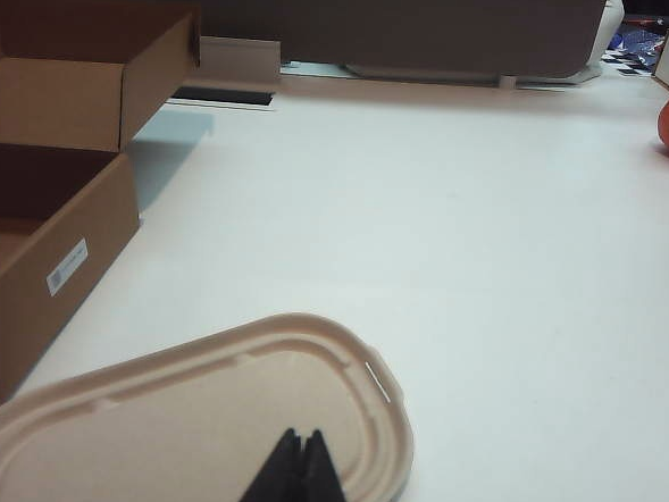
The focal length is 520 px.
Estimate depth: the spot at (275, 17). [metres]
It's roughly 0.686 m from the lens.
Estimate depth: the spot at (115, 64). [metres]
It's roughly 0.507 m from the lens.
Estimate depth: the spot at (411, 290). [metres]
It's roughly 0.352 m from the lens.
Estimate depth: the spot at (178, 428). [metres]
It's roughly 0.255 m from the lens.
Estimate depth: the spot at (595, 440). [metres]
It's roughly 0.259 m from the lens.
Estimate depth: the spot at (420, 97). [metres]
It's roughly 0.698 m from the lens.
